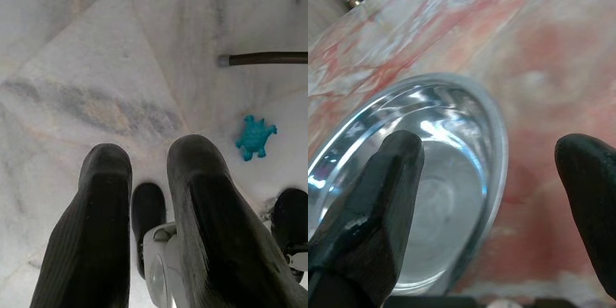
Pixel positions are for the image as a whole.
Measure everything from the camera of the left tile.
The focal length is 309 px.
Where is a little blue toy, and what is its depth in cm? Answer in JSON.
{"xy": [254, 137], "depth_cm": 63.8}
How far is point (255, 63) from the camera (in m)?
0.598
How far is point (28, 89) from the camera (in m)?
0.665
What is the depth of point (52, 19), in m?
0.668
